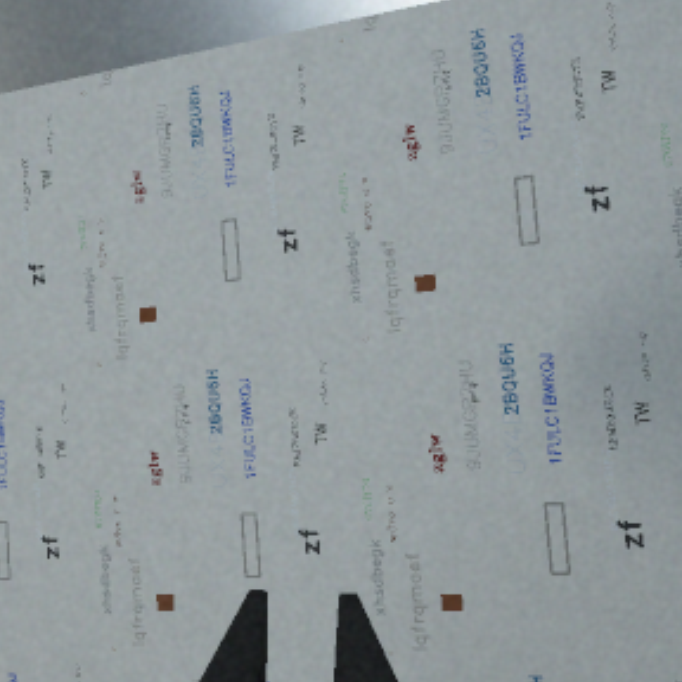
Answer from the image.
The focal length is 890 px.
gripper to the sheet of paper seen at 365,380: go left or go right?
right
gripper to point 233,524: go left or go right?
left
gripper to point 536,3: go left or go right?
right
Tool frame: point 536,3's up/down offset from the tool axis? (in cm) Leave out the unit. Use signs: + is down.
-6.1
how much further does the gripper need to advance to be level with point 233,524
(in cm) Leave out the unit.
5.5
